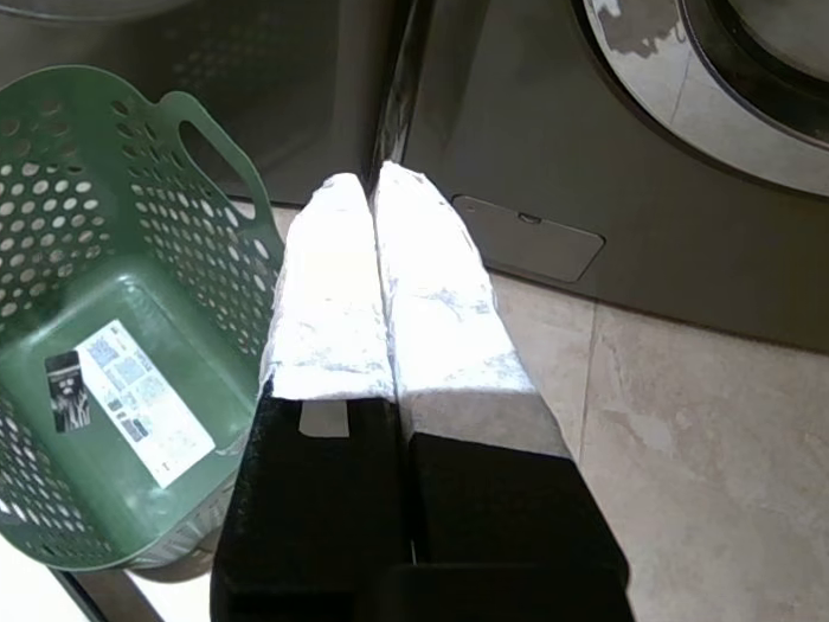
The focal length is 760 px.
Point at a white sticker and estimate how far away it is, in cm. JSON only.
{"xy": [154, 421], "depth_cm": 84.0}
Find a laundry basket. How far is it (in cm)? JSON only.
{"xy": [53, 267], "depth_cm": 86.1}
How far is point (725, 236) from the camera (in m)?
0.738
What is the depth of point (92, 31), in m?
0.756
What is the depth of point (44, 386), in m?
0.858
